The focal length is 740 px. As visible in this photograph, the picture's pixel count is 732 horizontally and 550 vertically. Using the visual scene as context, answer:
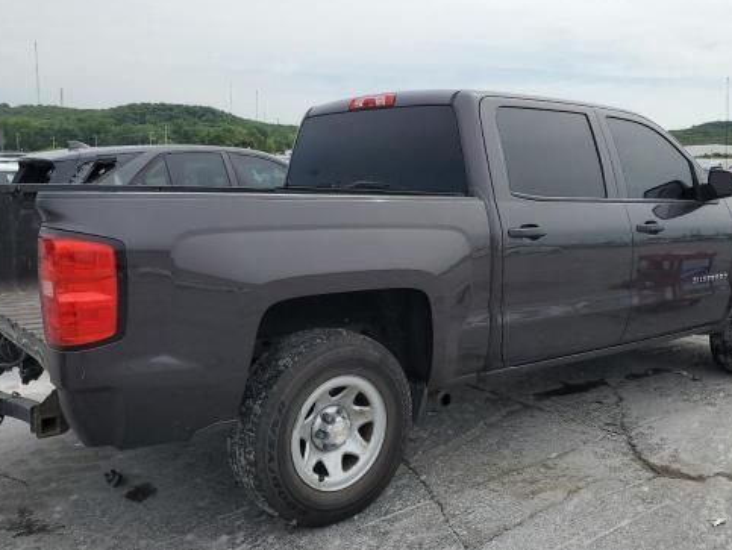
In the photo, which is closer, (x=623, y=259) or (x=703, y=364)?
(x=623, y=259)

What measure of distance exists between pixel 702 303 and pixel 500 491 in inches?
84.0

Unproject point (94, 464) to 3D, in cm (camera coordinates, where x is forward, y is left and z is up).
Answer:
(381, 139, -97)

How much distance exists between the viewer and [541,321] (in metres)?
3.73

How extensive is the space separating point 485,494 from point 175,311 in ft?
5.55

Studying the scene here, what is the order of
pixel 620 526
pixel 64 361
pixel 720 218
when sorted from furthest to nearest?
pixel 720 218
pixel 620 526
pixel 64 361

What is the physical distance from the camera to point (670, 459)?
12.2ft

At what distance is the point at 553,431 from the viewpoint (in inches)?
165

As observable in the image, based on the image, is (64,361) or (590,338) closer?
(64,361)

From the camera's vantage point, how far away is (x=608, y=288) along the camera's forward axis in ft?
13.2

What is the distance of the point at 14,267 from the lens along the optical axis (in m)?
3.77

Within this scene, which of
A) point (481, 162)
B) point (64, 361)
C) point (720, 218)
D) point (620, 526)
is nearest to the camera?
point (64, 361)

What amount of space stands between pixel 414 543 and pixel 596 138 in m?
2.52

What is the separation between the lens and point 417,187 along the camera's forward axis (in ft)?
12.4

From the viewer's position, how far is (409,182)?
383 centimetres

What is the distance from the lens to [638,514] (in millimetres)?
3139

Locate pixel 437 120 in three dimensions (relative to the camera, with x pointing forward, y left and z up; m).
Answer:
(3.75, -0.36, 0.78)

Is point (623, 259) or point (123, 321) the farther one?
point (623, 259)

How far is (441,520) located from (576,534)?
0.56 metres

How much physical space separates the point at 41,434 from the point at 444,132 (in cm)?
227

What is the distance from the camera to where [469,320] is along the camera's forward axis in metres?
3.41

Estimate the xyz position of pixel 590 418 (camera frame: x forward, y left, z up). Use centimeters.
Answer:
(438, -135, -87)

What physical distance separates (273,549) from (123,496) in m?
0.92
